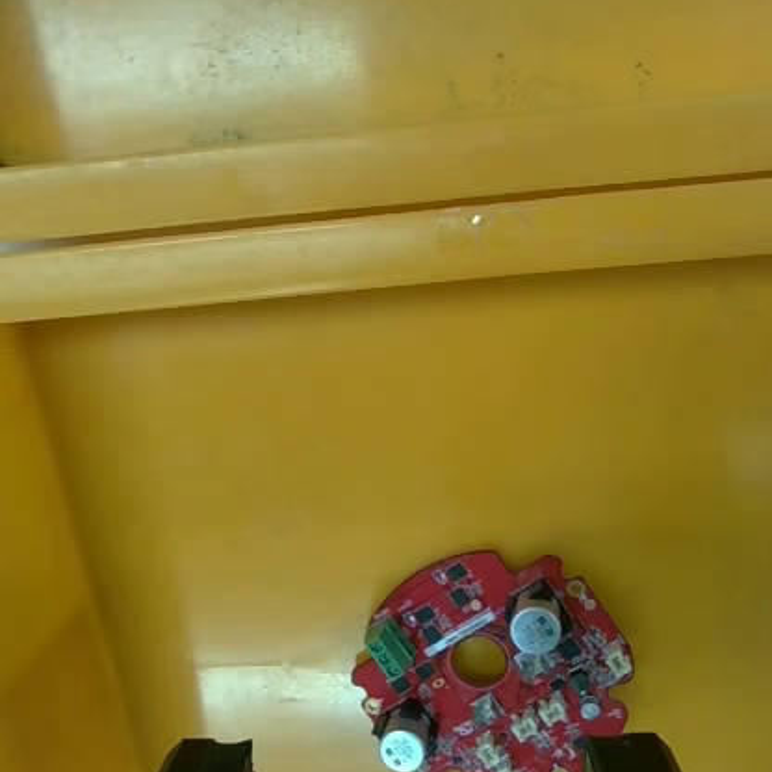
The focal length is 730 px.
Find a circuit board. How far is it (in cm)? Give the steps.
Pixel: (490, 674)
Edges: (363, 662), (611, 687)
Apparent span = √((611 - 363)² + (687 - 662)²) = 249 px
Actual span ≈ 8.4 cm
Depth = focal length · actual span / apparent span = 730 · 8.4 / 249 = 24.6 cm
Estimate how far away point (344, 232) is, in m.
0.15
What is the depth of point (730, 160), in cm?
14.3
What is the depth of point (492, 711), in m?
0.25
